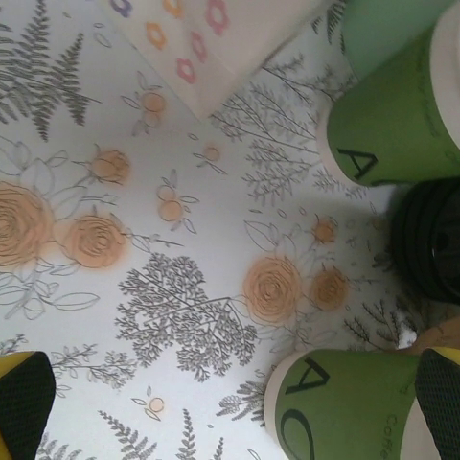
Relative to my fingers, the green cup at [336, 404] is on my right.
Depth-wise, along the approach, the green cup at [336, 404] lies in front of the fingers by 0.04m.
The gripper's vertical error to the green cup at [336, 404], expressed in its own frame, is 0.07m down.
